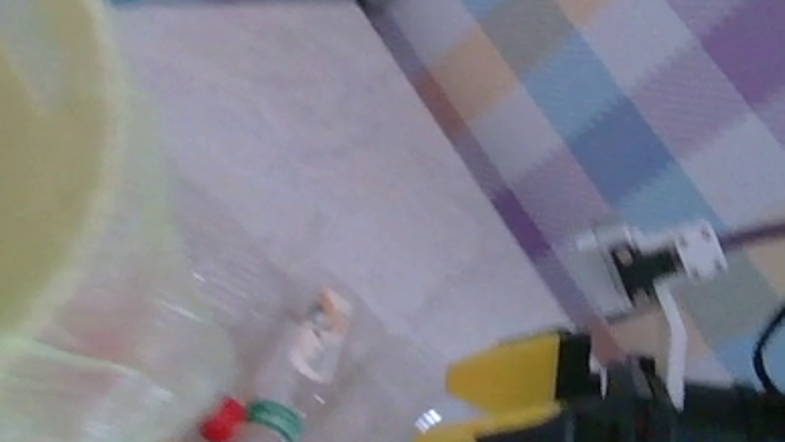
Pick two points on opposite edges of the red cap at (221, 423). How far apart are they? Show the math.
True span ~ 3.1 cm
Endpoints: (206, 439), (242, 404)
Span in pixels = sqrt((242 - 206)**2 + (439 - 404)**2) = 50 px
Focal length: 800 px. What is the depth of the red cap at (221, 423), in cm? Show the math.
Distance from the camera = focal length * true span / span in pixels = 800 * 3.1 / 50 = 49.6 cm
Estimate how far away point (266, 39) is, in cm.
81.1
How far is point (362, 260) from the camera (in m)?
0.712
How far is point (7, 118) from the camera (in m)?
0.299
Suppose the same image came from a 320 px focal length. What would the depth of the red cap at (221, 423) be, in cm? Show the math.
Distance from the camera = focal length * true span / span in pixels = 320 * 3.1 / 50 = 19.8 cm
